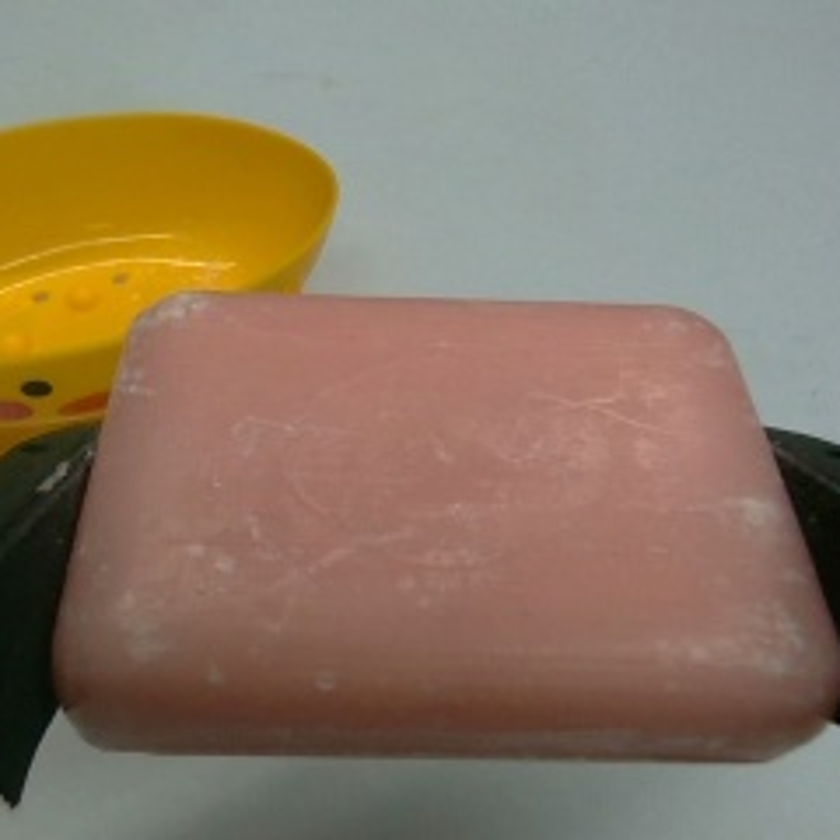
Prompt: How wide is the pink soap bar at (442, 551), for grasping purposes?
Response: 4.8 cm

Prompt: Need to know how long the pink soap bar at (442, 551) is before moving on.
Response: 7.1 cm

